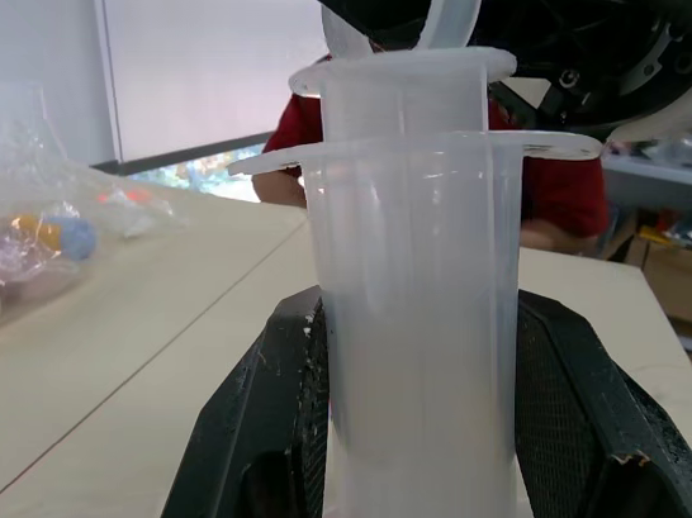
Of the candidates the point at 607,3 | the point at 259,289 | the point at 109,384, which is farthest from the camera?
the point at 259,289

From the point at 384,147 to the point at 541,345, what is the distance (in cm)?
3.8

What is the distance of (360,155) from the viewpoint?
0.253 feet

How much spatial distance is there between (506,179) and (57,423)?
0.316 m

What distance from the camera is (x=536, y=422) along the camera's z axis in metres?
0.074

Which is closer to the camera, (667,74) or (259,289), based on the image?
(667,74)

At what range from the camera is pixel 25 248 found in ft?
1.206

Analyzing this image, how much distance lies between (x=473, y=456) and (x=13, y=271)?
37.7 centimetres

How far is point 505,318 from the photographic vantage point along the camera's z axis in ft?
0.262

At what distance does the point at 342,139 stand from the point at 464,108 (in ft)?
0.066

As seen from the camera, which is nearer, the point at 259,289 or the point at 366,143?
the point at 366,143

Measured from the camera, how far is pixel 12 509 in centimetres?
24.6

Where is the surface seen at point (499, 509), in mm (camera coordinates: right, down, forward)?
(28, 45, 87)

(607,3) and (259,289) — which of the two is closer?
(607,3)

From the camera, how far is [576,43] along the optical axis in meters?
0.104

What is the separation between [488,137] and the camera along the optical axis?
73mm

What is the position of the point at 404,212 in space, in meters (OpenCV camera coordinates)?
(0.009, -0.007, 0.076)

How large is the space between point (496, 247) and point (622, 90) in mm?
67

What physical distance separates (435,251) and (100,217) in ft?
1.574

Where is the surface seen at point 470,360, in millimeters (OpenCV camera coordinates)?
(20, 16, 79)

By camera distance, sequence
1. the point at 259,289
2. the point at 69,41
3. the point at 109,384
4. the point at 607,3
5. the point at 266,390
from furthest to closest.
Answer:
the point at 69,41 → the point at 259,289 → the point at 109,384 → the point at 607,3 → the point at 266,390

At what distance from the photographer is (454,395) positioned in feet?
0.264

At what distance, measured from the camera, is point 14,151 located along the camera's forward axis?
1.517 ft
